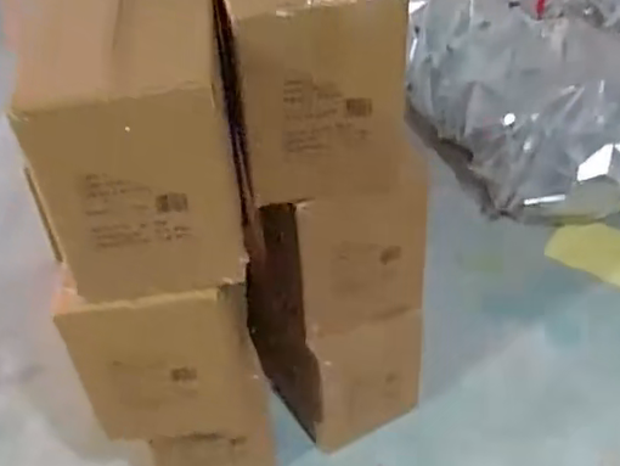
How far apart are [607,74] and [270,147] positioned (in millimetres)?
1215

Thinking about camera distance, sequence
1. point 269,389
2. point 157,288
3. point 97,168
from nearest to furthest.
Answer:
point 97,168, point 157,288, point 269,389

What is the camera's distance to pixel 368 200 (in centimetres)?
113.7

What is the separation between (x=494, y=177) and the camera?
190.4 cm

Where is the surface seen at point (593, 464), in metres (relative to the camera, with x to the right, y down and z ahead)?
(0.541, 0.441, 1.477)

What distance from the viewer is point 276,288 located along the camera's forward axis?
1.192 meters

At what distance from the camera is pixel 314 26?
95.0 cm

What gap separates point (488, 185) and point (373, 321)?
2.456 feet

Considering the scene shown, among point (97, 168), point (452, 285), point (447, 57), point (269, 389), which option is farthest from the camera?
point (447, 57)

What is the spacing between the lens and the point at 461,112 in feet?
6.500

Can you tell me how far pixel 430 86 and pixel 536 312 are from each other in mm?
741

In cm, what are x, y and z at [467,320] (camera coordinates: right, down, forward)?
(34.8, 19.4, 170.0)

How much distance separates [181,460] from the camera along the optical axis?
1363mm

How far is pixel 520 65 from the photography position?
1945 millimetres

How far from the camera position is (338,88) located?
3.279 ft

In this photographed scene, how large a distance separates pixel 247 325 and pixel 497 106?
38.48 inches

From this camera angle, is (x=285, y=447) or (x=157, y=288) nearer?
(x=157, y=288)

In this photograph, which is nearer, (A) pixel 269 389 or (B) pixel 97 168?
(B) pixel 97 168

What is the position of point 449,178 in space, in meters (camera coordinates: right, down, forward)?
(0.374, -0.147, 2.057)

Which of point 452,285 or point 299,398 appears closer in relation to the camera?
point 299,398

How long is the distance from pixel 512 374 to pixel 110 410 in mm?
919

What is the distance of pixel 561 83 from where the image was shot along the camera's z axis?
1.919 meters

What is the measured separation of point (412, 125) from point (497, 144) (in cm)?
31.1
